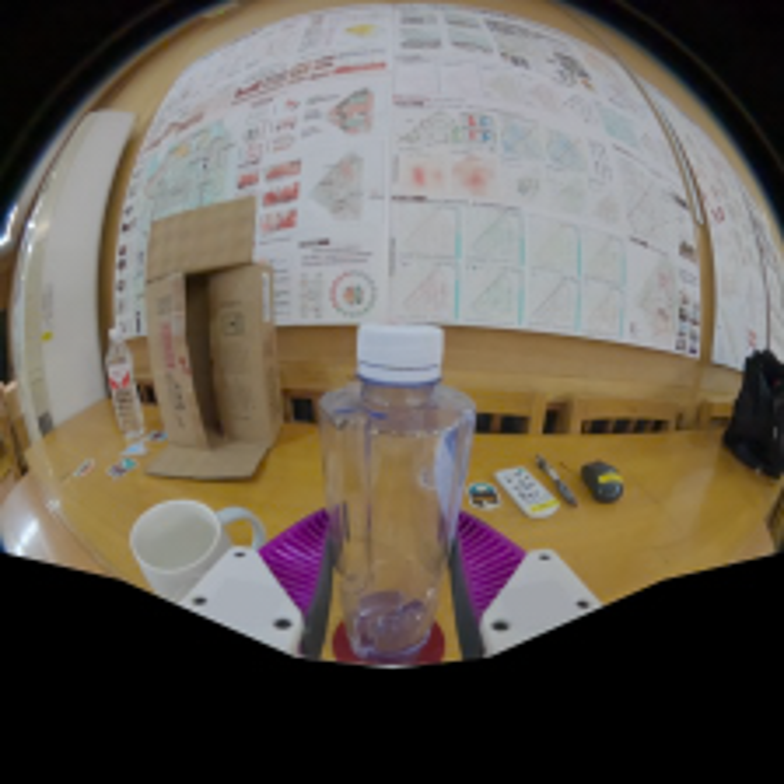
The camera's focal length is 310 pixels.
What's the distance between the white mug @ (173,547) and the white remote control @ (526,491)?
41.2 cm
